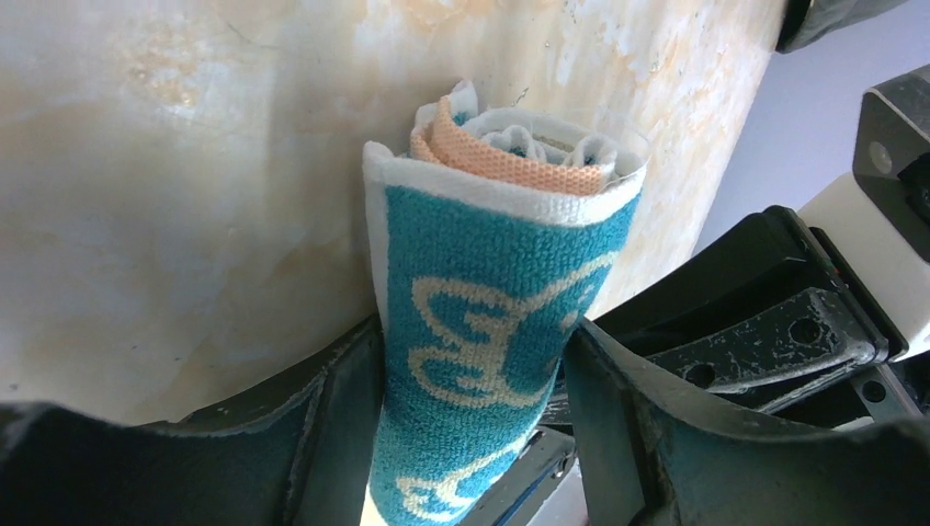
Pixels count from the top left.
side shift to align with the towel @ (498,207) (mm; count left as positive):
-5
